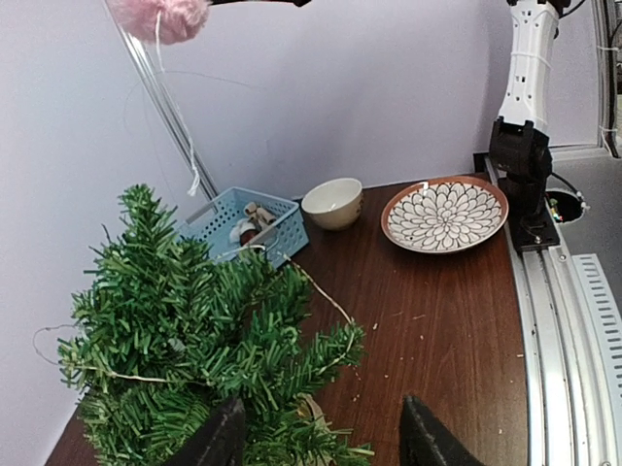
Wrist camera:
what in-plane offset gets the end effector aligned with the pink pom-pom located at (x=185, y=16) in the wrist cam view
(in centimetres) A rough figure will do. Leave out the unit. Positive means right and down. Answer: -7, -14
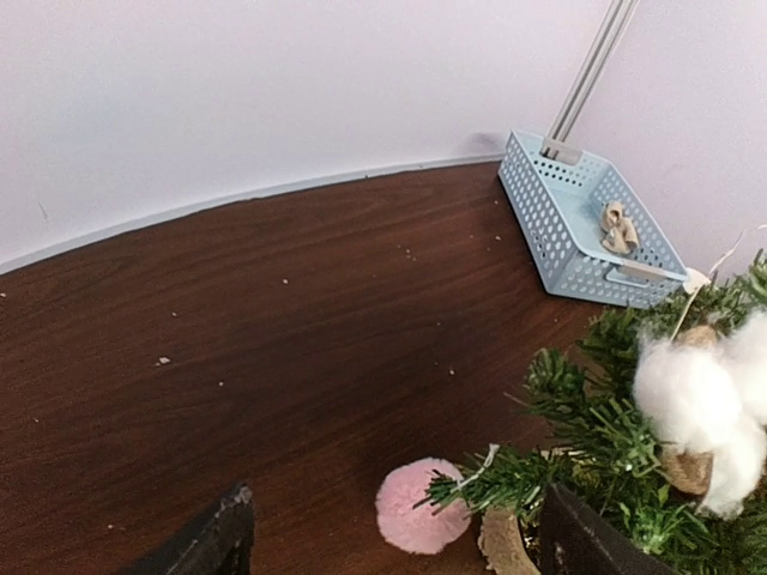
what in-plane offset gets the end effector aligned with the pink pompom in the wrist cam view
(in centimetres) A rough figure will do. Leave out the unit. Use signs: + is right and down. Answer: 2, 17
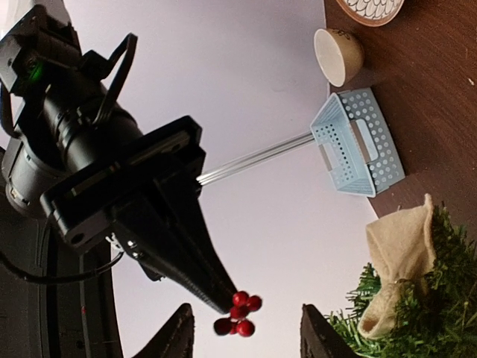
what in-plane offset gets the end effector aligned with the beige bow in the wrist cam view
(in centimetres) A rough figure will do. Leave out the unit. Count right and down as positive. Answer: 9, 0
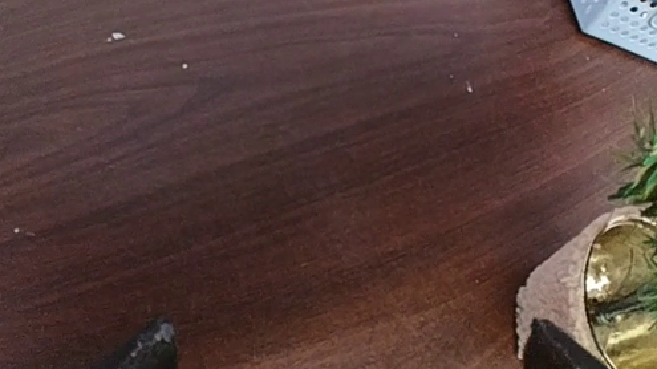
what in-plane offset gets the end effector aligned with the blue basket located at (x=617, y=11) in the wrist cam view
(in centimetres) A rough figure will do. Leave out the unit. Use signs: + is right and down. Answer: 25, -3
